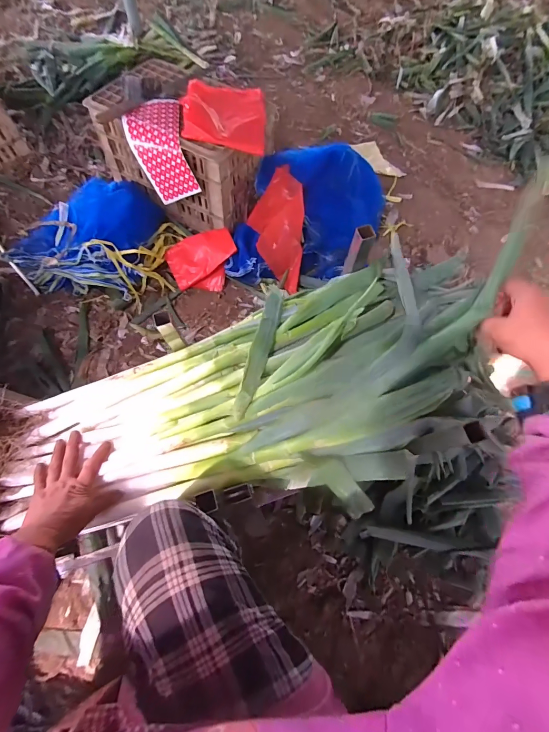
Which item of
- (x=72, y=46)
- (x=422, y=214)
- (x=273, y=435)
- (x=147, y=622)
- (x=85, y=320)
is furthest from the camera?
(x=72, y=46)

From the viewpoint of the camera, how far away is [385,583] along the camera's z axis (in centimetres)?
78.8

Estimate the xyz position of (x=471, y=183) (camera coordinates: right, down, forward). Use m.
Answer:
(0.806, -0.755, 1.324)

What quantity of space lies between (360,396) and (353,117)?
157.3 centimetres

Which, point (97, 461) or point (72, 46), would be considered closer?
point (97, 461)

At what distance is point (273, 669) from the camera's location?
33.7 centimetres

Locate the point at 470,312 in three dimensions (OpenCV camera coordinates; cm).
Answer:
(25.2, -7.1, 42.5)

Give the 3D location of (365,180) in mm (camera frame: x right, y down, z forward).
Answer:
(292, -604, 1031)

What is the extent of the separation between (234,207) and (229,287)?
10.32 inches

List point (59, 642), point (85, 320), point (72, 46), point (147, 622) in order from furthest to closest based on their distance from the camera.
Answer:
point (72, 46) → point (85, 320) → point (59, 642) → point (147, 622)

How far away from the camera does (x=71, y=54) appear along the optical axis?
143.7cm

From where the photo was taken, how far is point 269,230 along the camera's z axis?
36.86 inches

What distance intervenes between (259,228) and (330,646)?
1028 mm

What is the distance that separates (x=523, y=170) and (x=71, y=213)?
1.75m

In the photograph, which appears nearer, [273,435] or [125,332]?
[273,435]

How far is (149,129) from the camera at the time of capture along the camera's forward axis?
2.792ft

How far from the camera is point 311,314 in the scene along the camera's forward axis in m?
0.53

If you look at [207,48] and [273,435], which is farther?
[207,48]

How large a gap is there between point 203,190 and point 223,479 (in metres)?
0.82

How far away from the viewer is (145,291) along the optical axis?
100.4cm

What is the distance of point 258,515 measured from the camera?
817 mm

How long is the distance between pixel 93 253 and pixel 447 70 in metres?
1.77

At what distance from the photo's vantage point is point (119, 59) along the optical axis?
52.19 inches
